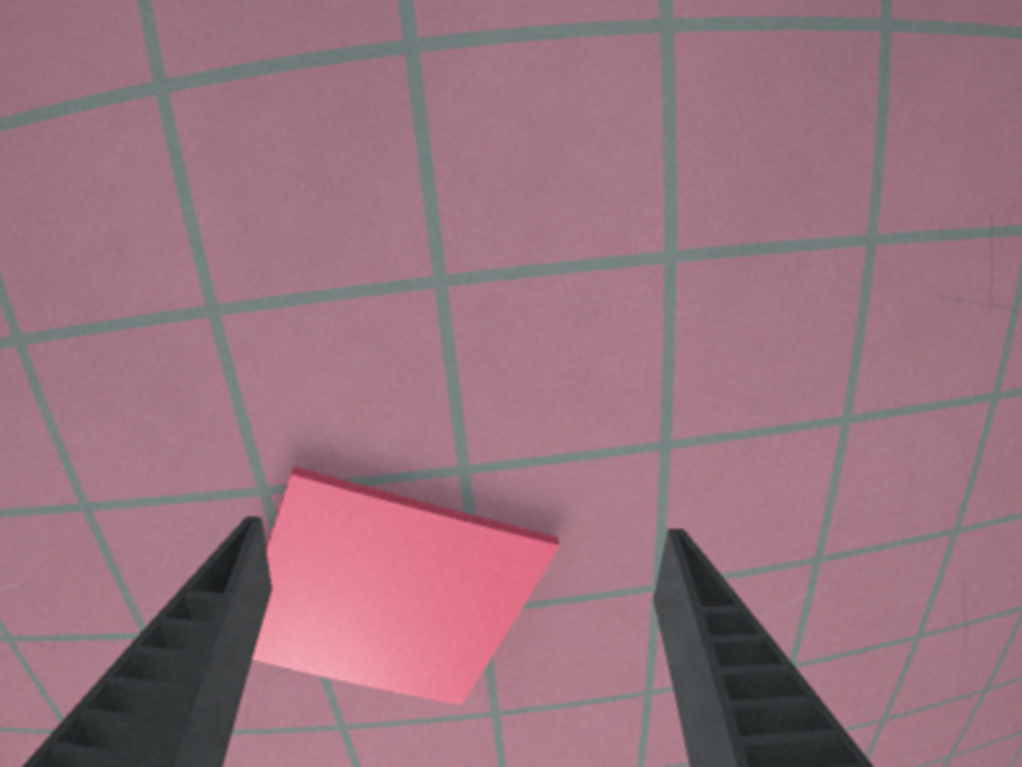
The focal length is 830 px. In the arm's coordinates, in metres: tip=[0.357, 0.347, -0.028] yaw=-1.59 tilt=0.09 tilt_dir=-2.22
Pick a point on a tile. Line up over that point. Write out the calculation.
Tile: pixel (391, 587)
Where the gripper would land: (456, 473)
Error right in the picture ~ -0.013 m
Error up in the picture ~ -0.029 m
Picture right, in the arm's axes = (cos(yaw), sin(yaw)) = (cos(-1.59), sin(-1.59)) = (-0.019, -1.000)
Picture up, in the arm's axes = (-sin(yaw), cos(yaw)) = (1.000, -0.019)
Move = error right * picture right + error up * picture up = -0.013 * (-0.019, -1.000) + (-0.029) * (1.000, -0.019) = (-0.029, 0.014) m
Target = tip + move = (0.357, 0.347) + (-0.029, 0.014) = (0.328, 0.361) m
Length of the move = sqrt((-0.029)**2 + 0.014**2) = 0.032 m
Lined up to begin with (within 0.02 m)? 0.032 >= 0.02, so no
